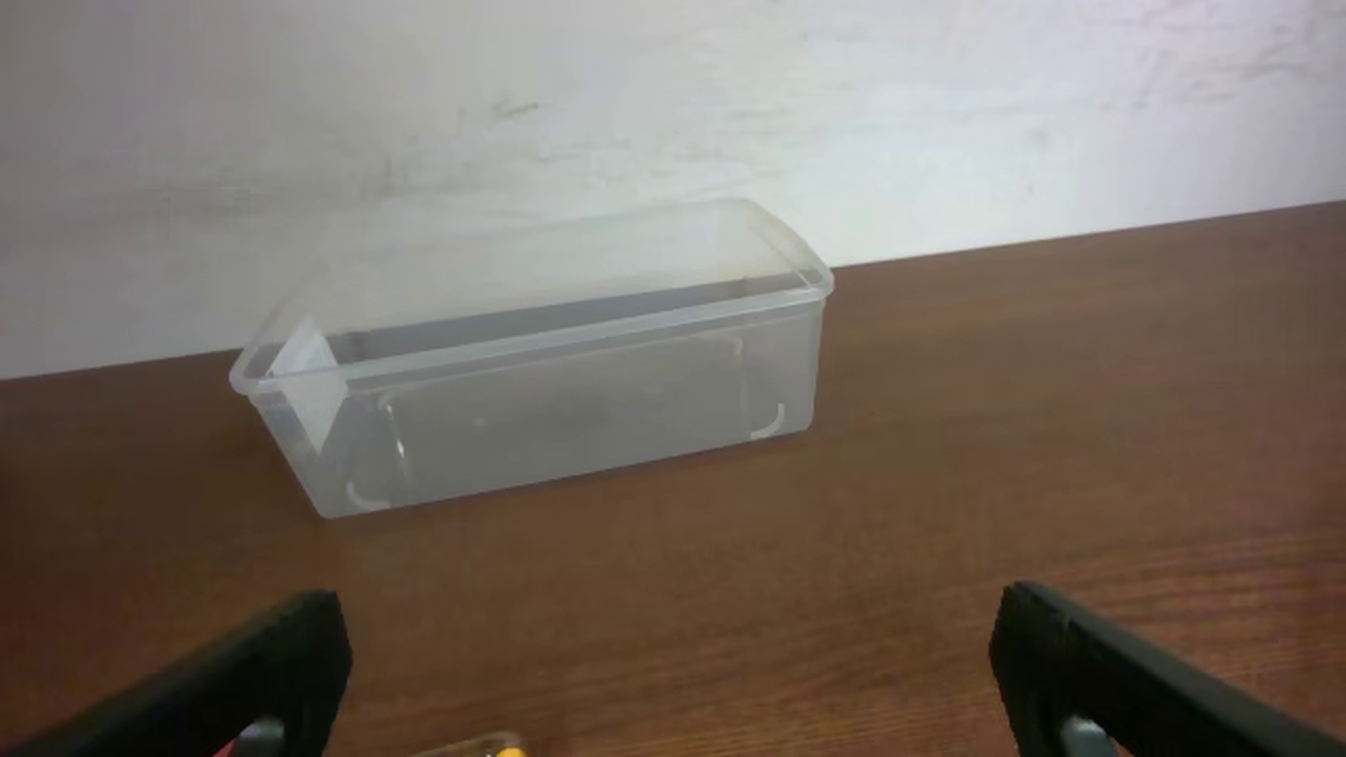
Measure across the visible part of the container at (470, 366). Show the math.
Physical span ≈ 28.4 cm
Edge pixels: (255, 404), (822, 302)
Apparent span = sqrt((822 - 255)^2 + (404 - 302)^2) = 576 px
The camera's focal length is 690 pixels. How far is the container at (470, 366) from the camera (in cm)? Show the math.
Depth = focal length * physical span / apparent span = 690 * 28.4 / 576 = 34.0 cm
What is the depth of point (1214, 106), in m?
0.609
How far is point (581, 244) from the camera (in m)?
0.600
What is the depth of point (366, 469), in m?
0.366
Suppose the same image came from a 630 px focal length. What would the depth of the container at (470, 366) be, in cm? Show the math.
Depth = focal length * physical span / apparent span = 630 * 28.4 / 576 = 31.1 cm
